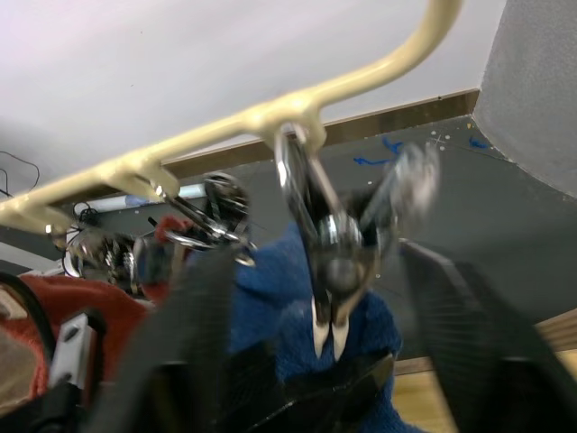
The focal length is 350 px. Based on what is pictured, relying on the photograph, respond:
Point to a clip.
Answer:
(329, 262)

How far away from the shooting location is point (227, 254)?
0.095m

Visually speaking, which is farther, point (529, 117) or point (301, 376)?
point (529, 117)

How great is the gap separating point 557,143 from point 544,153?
1.85 inches

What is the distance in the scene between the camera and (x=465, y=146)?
0.972 meters

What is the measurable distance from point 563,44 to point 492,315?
0.858 meters

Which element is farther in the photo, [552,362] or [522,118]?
[522,118]

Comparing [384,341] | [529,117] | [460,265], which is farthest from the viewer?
[529,117]

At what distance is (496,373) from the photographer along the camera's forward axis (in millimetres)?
64

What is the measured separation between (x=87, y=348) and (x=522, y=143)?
1026mm

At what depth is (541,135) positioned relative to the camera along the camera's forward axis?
0.813 m

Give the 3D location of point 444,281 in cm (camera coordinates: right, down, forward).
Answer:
(3.6, 1.6, 8.2)

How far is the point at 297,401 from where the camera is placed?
3.97 inches

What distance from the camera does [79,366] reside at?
11.2 cm

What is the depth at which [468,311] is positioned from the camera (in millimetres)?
72

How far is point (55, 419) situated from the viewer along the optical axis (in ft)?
0.311

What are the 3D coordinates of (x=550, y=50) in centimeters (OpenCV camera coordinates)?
(53.0, -33.5, 71.2)

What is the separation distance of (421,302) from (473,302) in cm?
1.8
